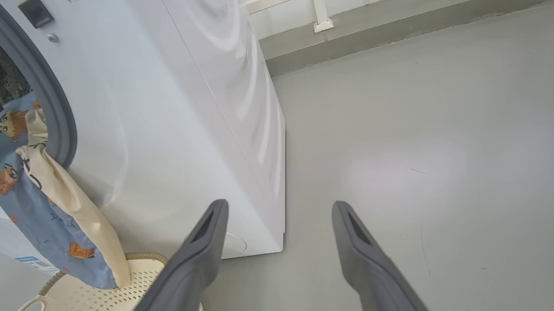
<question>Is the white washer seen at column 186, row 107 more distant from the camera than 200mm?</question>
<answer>yes</answer>
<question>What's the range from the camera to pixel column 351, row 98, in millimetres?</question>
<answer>About 752mm from the camera.</answer>
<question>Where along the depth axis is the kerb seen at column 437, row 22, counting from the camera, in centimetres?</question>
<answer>Somewhere near 85.2cm.</answer>
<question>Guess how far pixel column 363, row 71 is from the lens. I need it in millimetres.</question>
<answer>Around 837mm.</answer>
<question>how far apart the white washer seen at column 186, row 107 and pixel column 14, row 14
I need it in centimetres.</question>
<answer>Around 16.1cm, point to point.</answer>
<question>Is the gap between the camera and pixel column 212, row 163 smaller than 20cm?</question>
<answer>no</answer>
